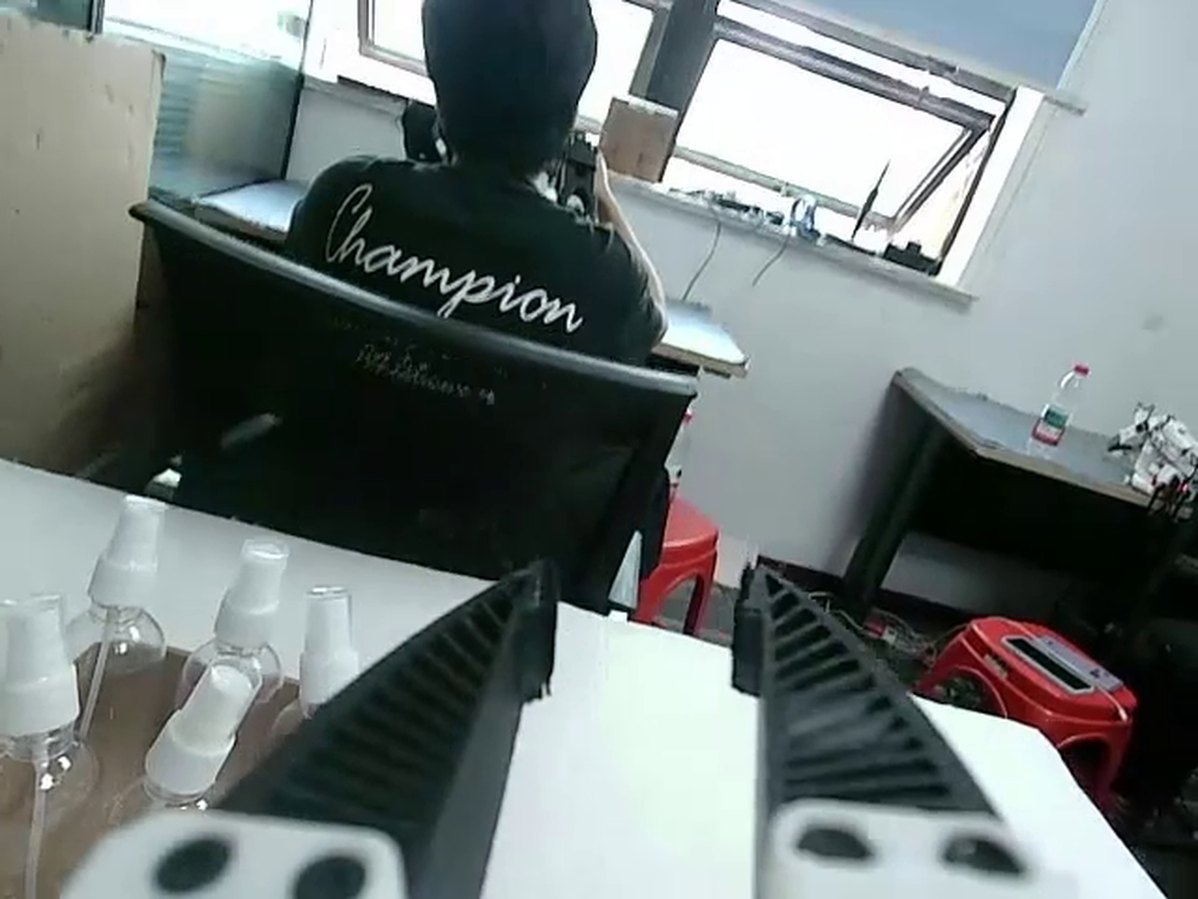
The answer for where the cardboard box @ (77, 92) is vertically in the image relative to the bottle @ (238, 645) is up.
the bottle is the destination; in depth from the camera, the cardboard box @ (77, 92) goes closer
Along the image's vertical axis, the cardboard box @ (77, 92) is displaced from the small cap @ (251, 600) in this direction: up.
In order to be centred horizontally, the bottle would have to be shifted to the right.
